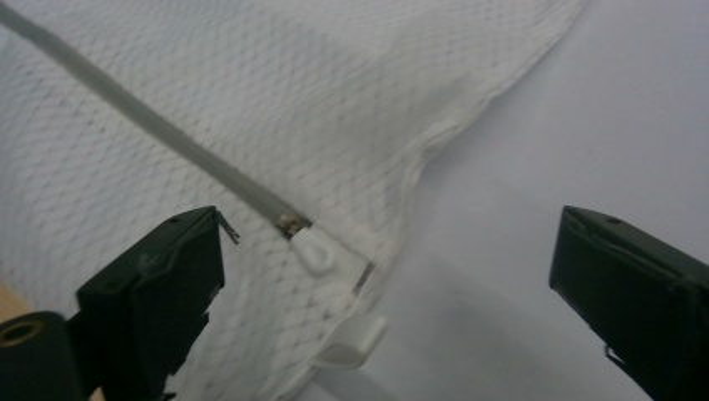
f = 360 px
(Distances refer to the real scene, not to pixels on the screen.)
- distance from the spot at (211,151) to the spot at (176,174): 1.8 centimetres
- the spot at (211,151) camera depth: 16.4 centimetres
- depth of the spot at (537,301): 13.5 centimetres
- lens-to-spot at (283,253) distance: 13.5 centimetres
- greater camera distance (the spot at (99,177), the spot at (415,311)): the spot at (99,177)
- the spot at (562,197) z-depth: 14.8 centimetres
